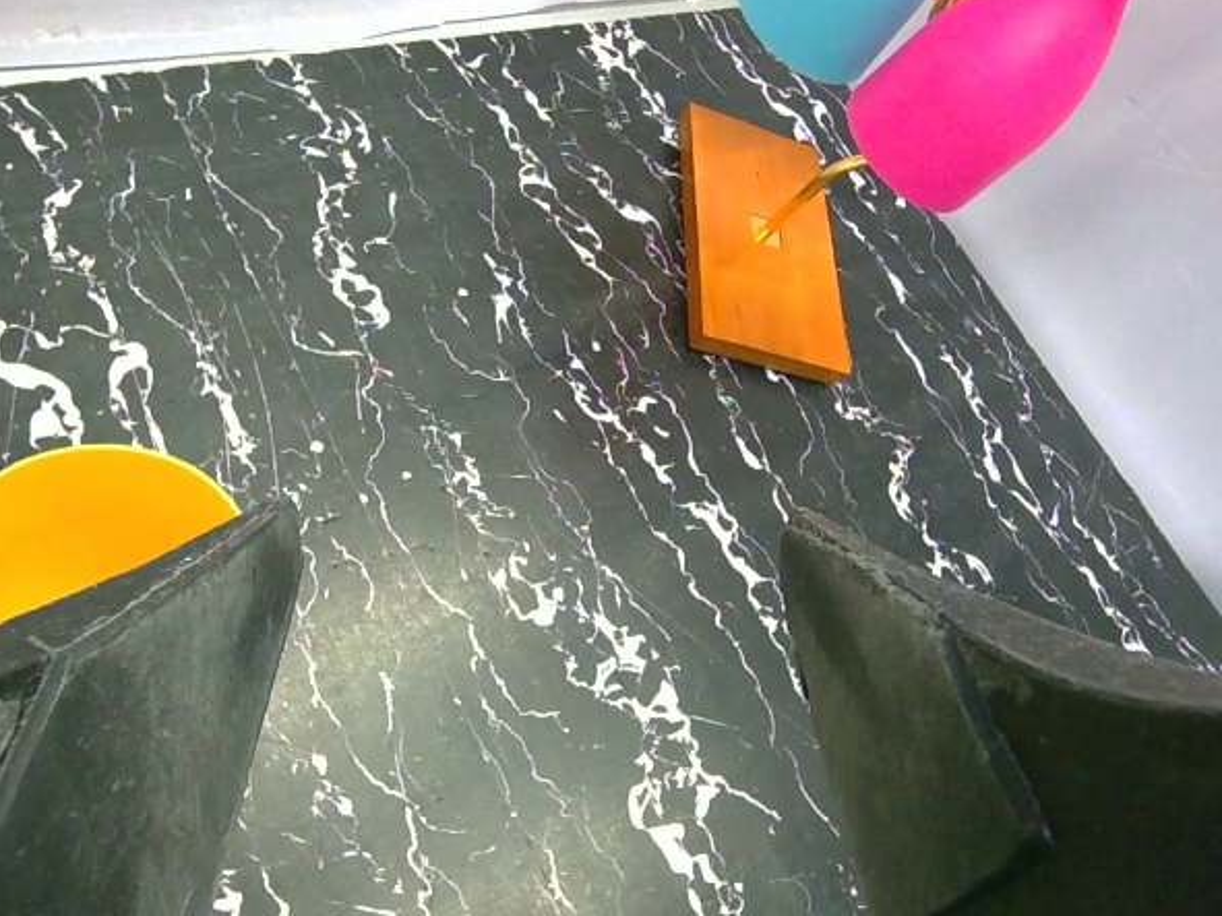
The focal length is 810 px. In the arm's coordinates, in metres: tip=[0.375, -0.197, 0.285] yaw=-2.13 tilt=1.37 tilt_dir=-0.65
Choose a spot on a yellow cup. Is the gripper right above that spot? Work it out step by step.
Yellow cup: pixel (71, 517)
Spot straight below the gripper: (312, 713)
Error right in the image ≈ -0.097 m
Error up in the image ≈ 0.035 m
Image right, in the arm's axes = (cos(yaw), sin(yaw)) = (cos(-2.13), sin(-2.13)) = (-0.531, -0.848)
Image up, in the arm's axes = (-sin(yaw), cos(yaw)) = (0.848, -0.531)
Move = error right × image right + error up × image up = -0.097 × (-0.531, -0.848) + 0.035 × (0.848, -0.531) = (0.081, 0.064) m
Target = tip + move = (0.375, -0.197) + (0.081, 0.064) = (0.456, -0.133) m
Length of the move = √(0.081² + 0.064²) = 0.103 m
Lined up (within 0.02 m)? 0.103 ≥ 0.02, so no
